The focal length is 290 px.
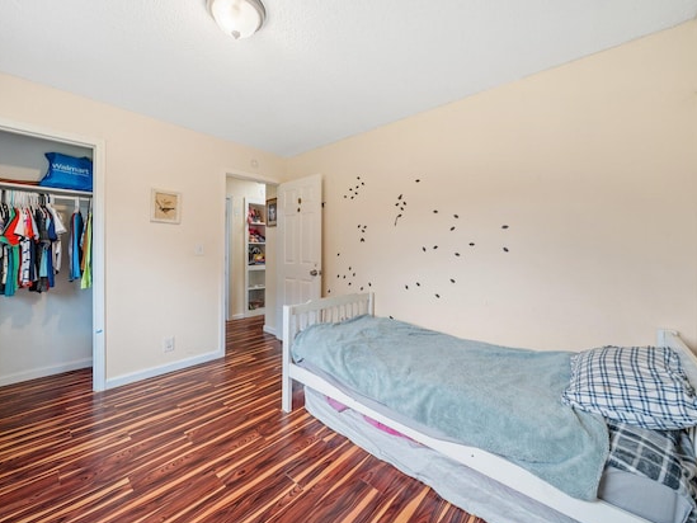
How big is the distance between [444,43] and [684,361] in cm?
194

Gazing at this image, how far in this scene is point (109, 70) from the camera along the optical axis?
74.1 inches

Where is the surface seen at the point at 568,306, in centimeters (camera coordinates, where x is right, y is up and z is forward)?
(138, -29, 189)

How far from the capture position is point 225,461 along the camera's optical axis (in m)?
1.60

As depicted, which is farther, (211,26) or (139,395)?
(139,395)

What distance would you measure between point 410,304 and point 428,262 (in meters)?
0.41

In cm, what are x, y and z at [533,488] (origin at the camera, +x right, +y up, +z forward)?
(71, -87, 114)

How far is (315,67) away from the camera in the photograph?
1897 millimetres

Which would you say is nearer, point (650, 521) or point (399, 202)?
point (650, 521)

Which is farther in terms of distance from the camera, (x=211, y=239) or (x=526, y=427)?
(x=211, y=239)

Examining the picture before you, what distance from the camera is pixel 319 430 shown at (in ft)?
6.28

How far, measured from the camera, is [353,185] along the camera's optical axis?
3.03 metres

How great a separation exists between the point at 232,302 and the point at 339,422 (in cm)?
357

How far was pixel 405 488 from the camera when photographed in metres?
1.47

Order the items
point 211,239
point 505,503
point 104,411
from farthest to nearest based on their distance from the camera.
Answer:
point 211,239 > point 104,411 > point 505,503

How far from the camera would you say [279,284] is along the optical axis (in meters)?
3.71

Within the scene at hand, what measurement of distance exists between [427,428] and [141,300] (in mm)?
2583

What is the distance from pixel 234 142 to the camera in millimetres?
3162

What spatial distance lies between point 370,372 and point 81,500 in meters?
1.51

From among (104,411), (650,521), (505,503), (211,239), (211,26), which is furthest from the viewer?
(211,239)

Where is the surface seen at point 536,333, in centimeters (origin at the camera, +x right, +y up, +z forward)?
(125, -48, 200)

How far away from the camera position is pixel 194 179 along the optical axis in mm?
2870

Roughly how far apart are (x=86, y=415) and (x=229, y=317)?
9.19 feet
